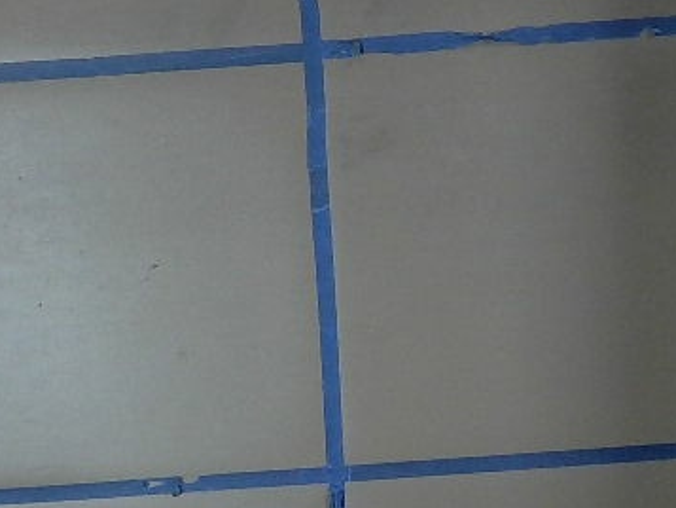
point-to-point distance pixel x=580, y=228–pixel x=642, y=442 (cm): 13.3
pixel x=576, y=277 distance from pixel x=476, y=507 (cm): 14.6
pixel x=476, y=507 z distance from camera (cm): 52.1
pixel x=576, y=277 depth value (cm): 49.6
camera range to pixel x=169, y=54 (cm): 45.8
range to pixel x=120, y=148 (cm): 46.7
